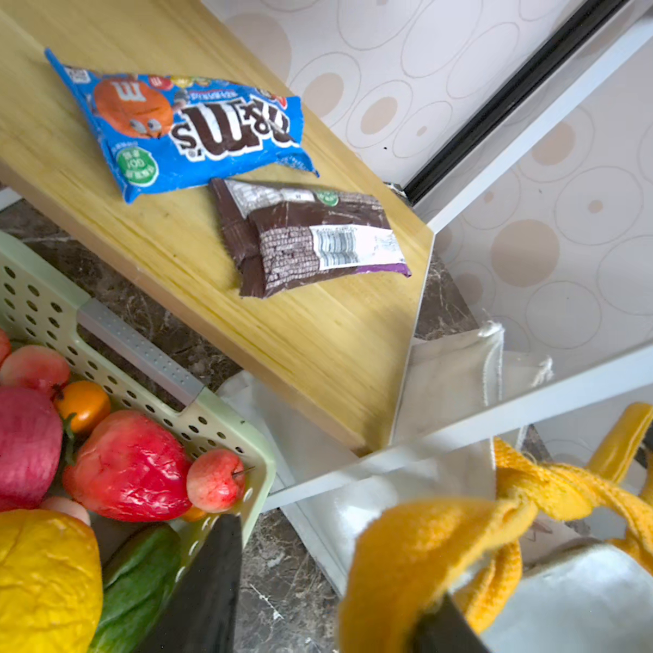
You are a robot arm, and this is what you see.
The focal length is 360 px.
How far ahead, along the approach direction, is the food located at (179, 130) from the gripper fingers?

4.9 in

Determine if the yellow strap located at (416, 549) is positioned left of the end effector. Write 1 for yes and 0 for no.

0

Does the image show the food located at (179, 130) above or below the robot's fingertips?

Above

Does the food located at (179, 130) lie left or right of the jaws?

Left

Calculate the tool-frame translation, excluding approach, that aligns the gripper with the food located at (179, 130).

Left by 2.2 in, then up by 3.5 in

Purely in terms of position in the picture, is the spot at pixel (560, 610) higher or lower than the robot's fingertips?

Lower

